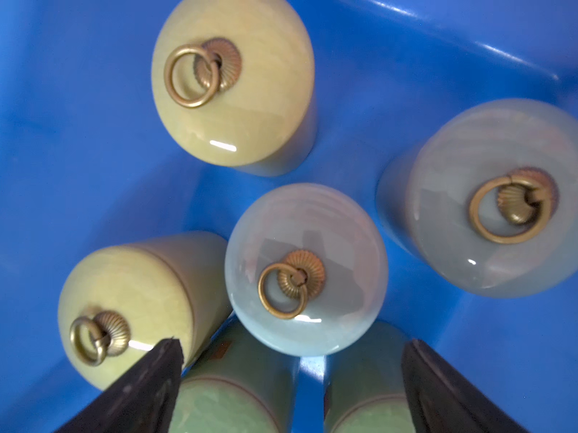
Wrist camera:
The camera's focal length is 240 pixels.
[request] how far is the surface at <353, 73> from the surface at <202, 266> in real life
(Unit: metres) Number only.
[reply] 0.177
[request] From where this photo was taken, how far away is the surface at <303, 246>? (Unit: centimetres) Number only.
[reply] 11.4
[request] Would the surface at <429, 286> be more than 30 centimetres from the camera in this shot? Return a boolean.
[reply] False
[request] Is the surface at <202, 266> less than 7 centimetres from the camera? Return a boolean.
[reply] False
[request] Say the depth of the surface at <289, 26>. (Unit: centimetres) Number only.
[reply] 11.5
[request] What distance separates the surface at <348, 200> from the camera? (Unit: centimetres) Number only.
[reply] 11.7
